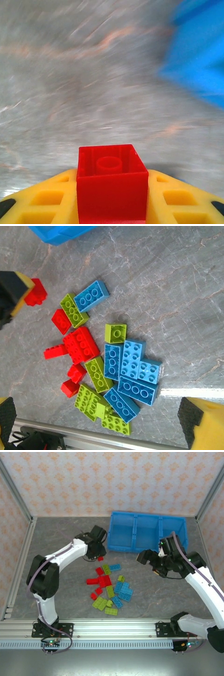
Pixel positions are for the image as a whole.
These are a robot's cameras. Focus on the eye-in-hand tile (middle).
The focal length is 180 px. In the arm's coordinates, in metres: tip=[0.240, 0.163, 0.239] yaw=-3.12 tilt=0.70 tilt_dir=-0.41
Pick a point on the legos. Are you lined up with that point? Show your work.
Legos: pixel (108, 366)
Spot straight below the gripper: (188, 338)
Offset right in the picture ≈ -0.127 m
Offset up in the picture ≈ -0.065 m
Picture right, in the arm's axes = (cos(yaw), sin(yaw)) = (cos(-3.12), sin(-3.12)) = (-1.000, -0.022)
Picture up, in the arm's axes = (-sin(yaw), cos(yaw)) = (0.022, -1.000)
Move = offset right × picture right + offset up × picture up = -0.127 × (-1.000, -0.022) + (-0.065) × (0.022, -1.000) = (0.126, 0.068) m
New position = tip + move = (0.240, 0.163) + (0.126, 0.068) = (0.366, 0.231) m
Distance to move = √(0.126² + 0.068²) = 0.143 m
Lined up (within 0.02 m)? 0.143 ≥ 0.02, so no
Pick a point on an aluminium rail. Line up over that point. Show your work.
Aluminium rail: pixel (84, 438)
Spot straight below the gripper: (188, 338)
Offset right in the picture ≈ -0.203 m
Offset up in the picture ≈ -0.270 m
Picture right, in the arm's axes = (cos(yaw), sin(yaw)) = (cos(-3.12), sin(-3.12)) = (-1.000, -0.022)
Picture up, in the arm's axes = (-sin(yaw), cos(yaw)) = (0.022, -1.000)
Move = offset right × picture right + offset up × picture up = -0.203 × (-1.000, -0.022) + (-0.270) × (0.022, -1.000) = (0.197, 0.274) m
New position = tip + move = (0.240, 0.163) + (0.197, 0.274) = (0.437, 0.437) m
Distance to move = √(0.197² + 0.274²) = 0.337 m
Lined up already (within 0.02 m)? 0.337 ≥ 0.02, so no
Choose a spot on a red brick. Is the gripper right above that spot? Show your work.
Red brick: pixel (36, 292)
Spot straight below the gripper: (188, 338)
Offset right in the picture ≈ -0.243 m
Offset up in the picture ≈ 0.070 m
Picture right, in the arm's axes = (cos(yaw), sin(yaw)) = (cos(-3.12), sin(-3.12)) = (-1.000, -0.022)
Picture up, in the arm's axes = (-sin(yaw), cos(yaw)) = (0.022, -1.000)
Move = offset right × picture right + offset up × picture up = -0.243 × (-1.000, -0.022) + 0.070 × (0.022, -1.000) = (0.245, -0.065) m
New position = tip + move = (0.240, 0.163) + (0.245, -0.065) = (0.485, 0.098) m
Distance to move = √(0.245² + (-0.065)²) = 0.253 m
Lined up (within 0.02 m)? 0.253 ≥ 0.02, so no
